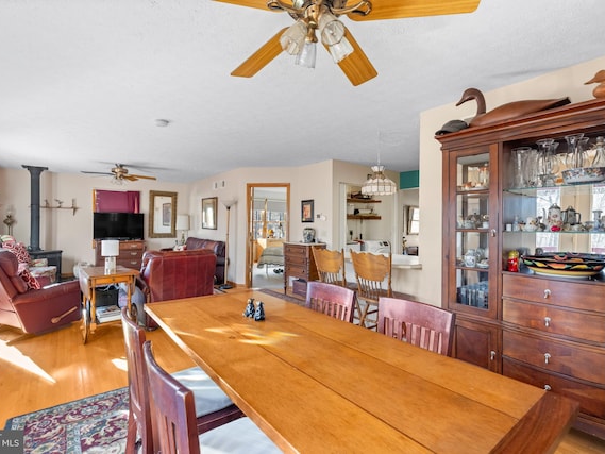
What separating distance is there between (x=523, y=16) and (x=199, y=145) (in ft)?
12.6

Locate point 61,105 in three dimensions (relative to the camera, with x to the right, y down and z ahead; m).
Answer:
(-2.30, -1.15, 2.99)

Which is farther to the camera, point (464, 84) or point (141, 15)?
point (464, 84)

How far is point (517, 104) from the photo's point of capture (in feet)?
7.04

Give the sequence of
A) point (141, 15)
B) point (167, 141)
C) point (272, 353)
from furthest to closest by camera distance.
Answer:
point (167, 141) → point (141, 15) → point (272, 353)

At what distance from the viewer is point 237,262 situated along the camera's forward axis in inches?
254

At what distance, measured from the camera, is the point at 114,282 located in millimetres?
3438

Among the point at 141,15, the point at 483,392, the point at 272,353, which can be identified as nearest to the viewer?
the point at 483,392

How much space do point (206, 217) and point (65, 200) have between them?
309 cm

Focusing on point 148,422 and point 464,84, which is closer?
point 148,422

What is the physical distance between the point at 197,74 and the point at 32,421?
2590 mm

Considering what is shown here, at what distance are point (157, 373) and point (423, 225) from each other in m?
3.01

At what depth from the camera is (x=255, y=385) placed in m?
1.00

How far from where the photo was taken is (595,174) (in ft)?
6.41

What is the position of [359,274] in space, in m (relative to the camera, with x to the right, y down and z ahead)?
(0.56, 0.47, 3.21)

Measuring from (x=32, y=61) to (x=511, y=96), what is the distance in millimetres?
3579

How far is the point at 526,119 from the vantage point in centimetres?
207

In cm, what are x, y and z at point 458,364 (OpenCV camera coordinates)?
(57, 51, 121)

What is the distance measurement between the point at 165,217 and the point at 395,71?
24.1 ft

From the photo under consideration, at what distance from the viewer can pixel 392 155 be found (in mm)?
5284

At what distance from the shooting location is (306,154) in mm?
5182

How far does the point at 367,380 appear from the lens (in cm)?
107

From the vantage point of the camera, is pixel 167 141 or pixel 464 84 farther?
pixel 167 141
